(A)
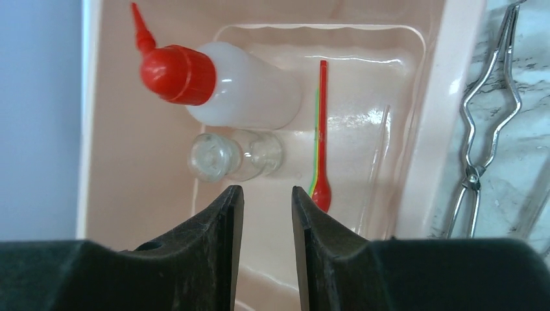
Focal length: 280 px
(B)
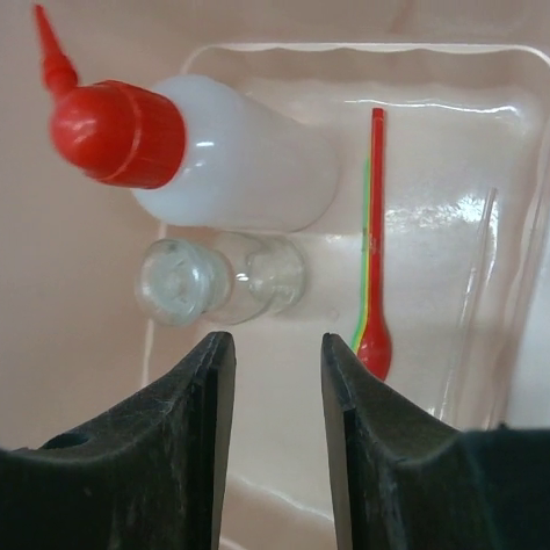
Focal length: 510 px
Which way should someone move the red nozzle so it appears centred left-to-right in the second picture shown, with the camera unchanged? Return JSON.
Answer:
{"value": "right"}
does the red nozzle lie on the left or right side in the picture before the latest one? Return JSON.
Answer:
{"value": "left"}
